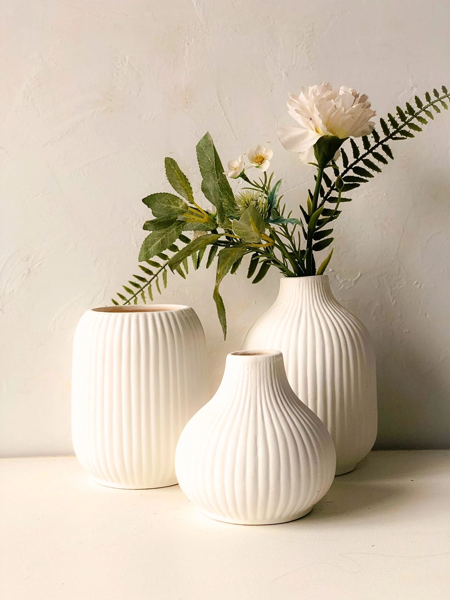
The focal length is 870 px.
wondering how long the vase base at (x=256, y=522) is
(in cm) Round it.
7 centimetres.

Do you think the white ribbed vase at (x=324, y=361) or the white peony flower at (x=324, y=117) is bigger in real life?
The white ribbed vase.

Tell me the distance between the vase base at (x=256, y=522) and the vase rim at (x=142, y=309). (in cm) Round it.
21 centimetres.

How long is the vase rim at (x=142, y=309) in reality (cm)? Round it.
8 centimetres.

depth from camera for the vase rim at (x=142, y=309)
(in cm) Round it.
72 centimetres.

